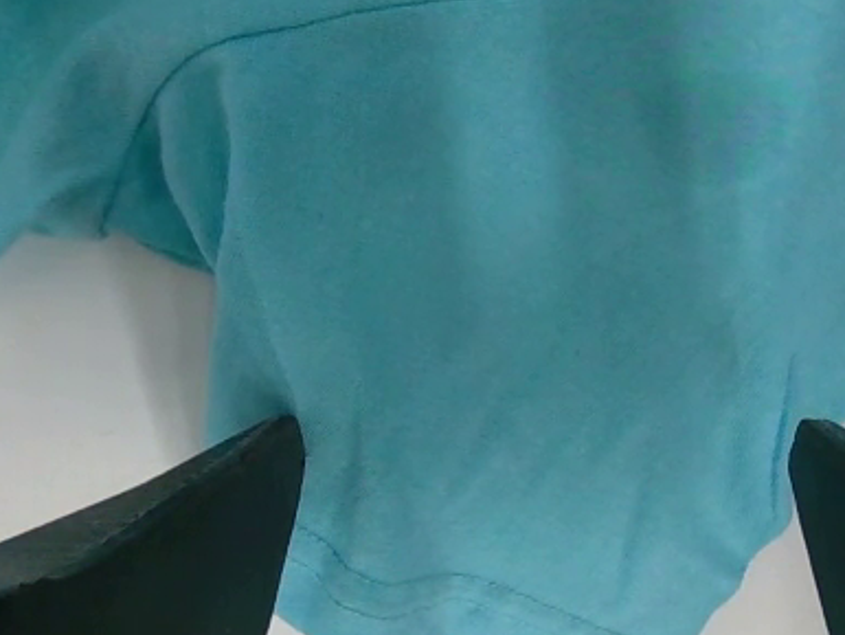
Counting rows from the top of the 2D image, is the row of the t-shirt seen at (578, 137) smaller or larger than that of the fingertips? Smaller.
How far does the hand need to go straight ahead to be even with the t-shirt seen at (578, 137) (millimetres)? About 39 millimetres.
